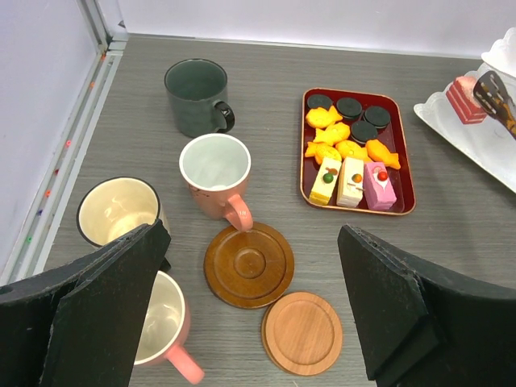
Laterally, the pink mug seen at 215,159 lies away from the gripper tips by 5.0 cm to the left.
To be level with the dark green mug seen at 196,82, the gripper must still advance 36.8 cm.
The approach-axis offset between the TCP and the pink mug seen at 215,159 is 21.5 cm.
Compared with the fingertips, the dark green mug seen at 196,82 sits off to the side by 9.1 cm to the left.
